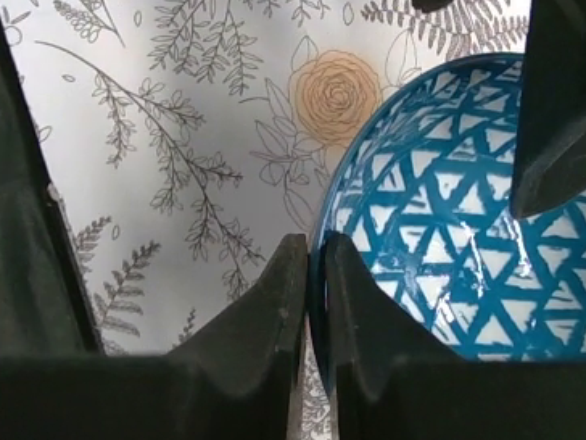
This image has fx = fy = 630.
Is the surface at column 87, row 210 more in the foreground than the surface at column 503, row 8?
Yes
Looking at this photo, what's the depth of the surface at column 272, row 319 (centimetres)?
Approximately 9.4cm
How far does the camera sit from the surface at column 245, row 95 (centimetres)?
Approximately 24.5cm
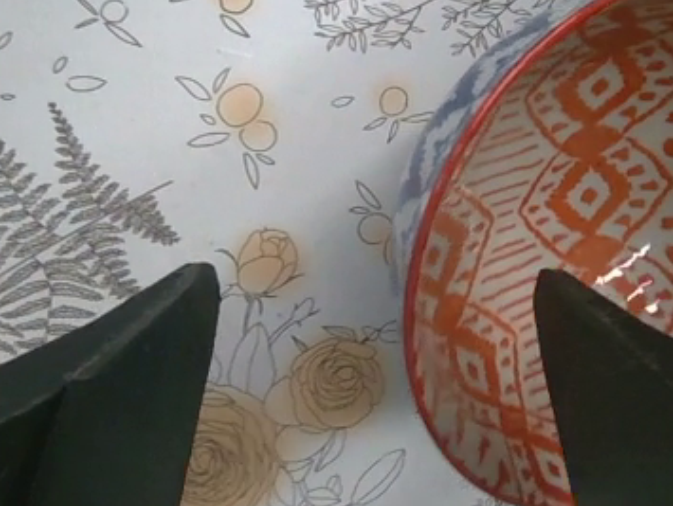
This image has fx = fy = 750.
Is the surface at column 340, row 230 more in the foreground than the surface at column 601, row 122?
No
Looking at this photo, what's the depth of the surface at column 42, row 82 (centimetres)?
Approximately 19.9cm
How far does the camera sit from the surface at column 289, row 325 (centimetres)?
Approximately 21.1cm
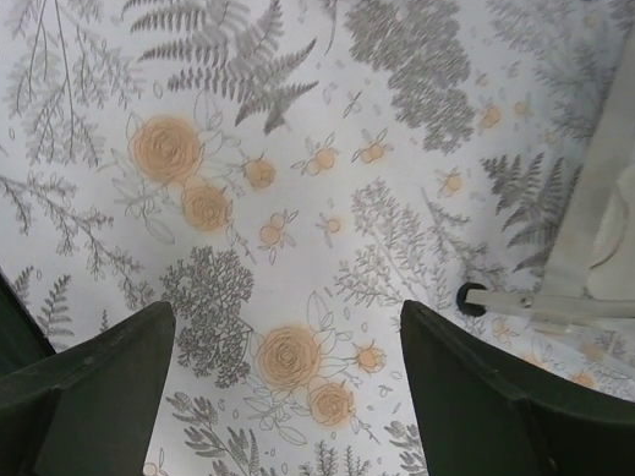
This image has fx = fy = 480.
Is the surface at column 477, row 258 more in the foreground than the surface at column 208, row 53?
No
Looking at this photo, what's the depth of the surface at column 557, row 332 (centimetres)?
Approximately 28.2cm
How far does the camera sit from the surface at column 596, row 110 (centimetres)?
Approximately 37.9cm
